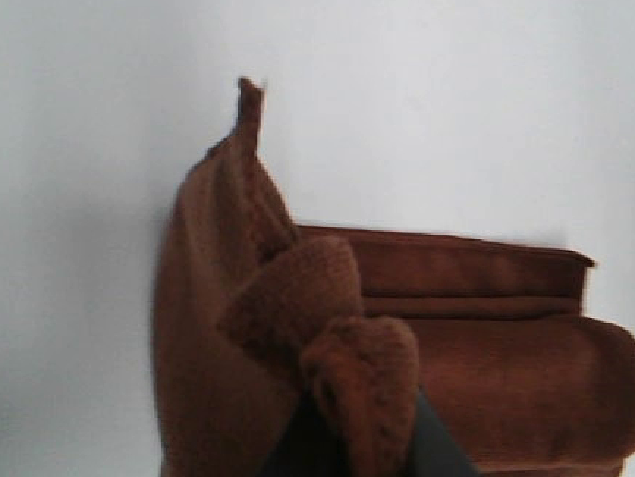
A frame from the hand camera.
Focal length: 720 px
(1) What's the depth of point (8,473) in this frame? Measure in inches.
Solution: 9.6
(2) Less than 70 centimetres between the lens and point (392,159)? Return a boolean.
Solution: true
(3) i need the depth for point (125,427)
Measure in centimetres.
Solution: 25.9
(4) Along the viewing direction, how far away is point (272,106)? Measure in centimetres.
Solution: 29.1
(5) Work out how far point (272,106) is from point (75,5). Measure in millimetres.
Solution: 79
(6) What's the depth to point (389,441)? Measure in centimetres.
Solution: 9.4
